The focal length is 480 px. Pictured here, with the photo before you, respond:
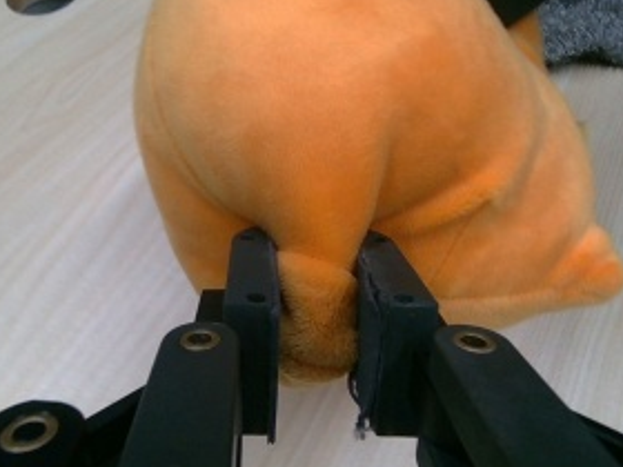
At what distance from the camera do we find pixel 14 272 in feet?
0.676

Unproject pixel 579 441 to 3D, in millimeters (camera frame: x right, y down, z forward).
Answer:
(29, 23, 54)

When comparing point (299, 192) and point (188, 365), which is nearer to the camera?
point (188, 365)

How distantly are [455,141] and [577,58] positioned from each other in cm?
24.8

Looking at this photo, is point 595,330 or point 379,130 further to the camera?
point 595,330

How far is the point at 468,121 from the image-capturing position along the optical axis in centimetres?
11.7

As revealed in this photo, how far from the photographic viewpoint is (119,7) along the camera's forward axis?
31.2cm

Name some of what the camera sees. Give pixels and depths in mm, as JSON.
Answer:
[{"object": "grey cloth", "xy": [617, 18], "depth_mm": 309}, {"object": "plush toy", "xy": [330, 143], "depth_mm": 86}]

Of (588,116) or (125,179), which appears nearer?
(125,179)

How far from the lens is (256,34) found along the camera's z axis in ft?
0.283

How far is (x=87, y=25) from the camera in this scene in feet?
0.984

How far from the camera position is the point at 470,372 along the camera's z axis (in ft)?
0.217

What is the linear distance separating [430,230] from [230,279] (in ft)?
0.164

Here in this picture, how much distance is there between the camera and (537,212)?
0.135m

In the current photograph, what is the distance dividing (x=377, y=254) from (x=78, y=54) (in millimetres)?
271

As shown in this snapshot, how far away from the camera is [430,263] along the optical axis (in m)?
0.116

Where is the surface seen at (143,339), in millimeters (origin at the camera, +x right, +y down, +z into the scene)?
(-71, 44, 196)
